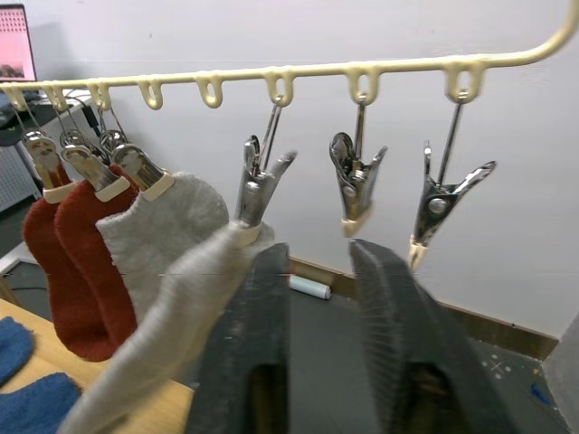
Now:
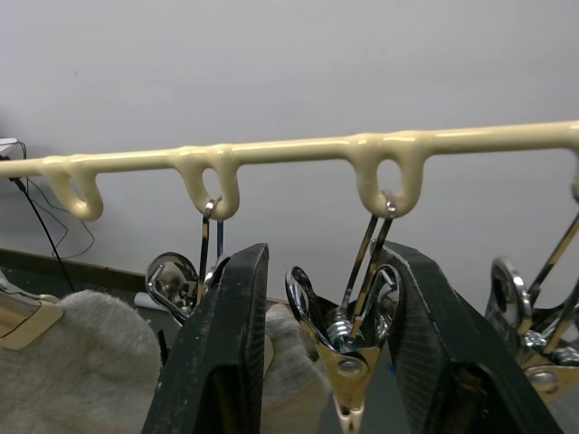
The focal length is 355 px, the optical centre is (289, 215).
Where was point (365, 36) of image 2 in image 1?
[421, 18]
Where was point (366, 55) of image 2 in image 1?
[420, 36]
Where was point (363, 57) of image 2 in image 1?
[416, 38]
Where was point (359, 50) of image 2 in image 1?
[413, 31]
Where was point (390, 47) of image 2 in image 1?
[444, 30]
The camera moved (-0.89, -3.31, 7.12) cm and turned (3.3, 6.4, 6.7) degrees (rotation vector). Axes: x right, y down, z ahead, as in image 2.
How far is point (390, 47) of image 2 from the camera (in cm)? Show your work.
Same point in image 1: (444, 30)
Lens distortion: small
With the camera's turn undone = (444, 30) rotated by (-3.3, -6.4, -6.7) degrees = (376, 48)
Shift in x = 376 - 390 = -14 px
Pixels from centre = 376 - 289 = 87 px
Depth = (focal length * move right - pixels from centre * move ahead) / shift = (355 * (-0.89) - 87 * 7.12) / (-14) = (-315.95 - 619.44) / (-14) = -935.39 / (-14) = 66.8 cm
